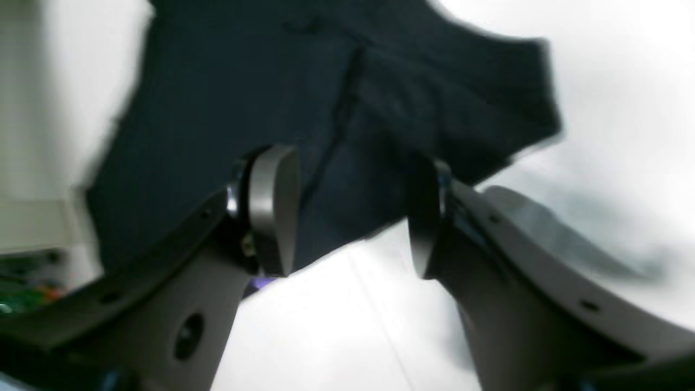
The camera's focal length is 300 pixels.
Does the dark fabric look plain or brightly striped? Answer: It looks plain, with no bright stripes.
whats closer to the camera the spot at [128, 203] or the spot at [332, 208] Answer: the spot at [332, 208]
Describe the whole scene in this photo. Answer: A piece of dark fabric lies spread out on a pale, smooth surface. Two black gripper fingers reach in from the bottom of the view, and the background at the left is blurry.
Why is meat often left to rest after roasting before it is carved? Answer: Resting helps the meat keep more of its juices when it is cut.
In terms of depth, which comes first from the camera: the spot at [674, 88] or the spot at [403, 311]? Answer: the spot at [674, 88]
Estimate how far from the lens the shirt at pixel [380, 92] is. Answer: 0.216 metres
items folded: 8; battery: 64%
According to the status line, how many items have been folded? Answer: 8 items
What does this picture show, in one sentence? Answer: It shows a robot gripper's black fingers above a dark piece of fabric on a white surface.
Tell which is farther away: the spot at [279, 75] or the spot at [338, 268]. Answer: the spot at [279, 75]
